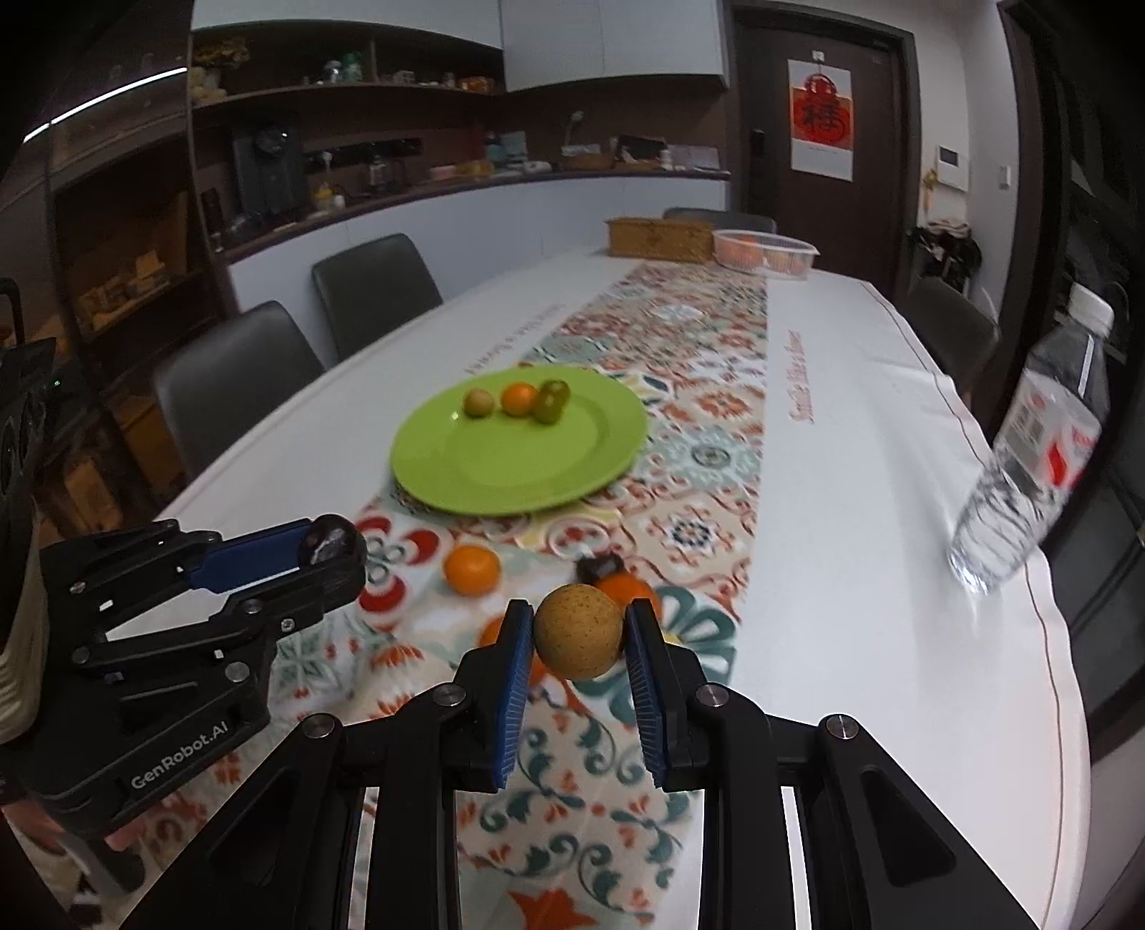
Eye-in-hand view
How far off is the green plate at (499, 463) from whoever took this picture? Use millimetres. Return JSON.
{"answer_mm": 351}

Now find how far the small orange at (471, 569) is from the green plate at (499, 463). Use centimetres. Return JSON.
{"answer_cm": 12.6}

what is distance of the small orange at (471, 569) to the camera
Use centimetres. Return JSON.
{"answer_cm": 24.5}

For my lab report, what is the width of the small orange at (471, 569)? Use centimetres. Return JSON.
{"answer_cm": 3.4}

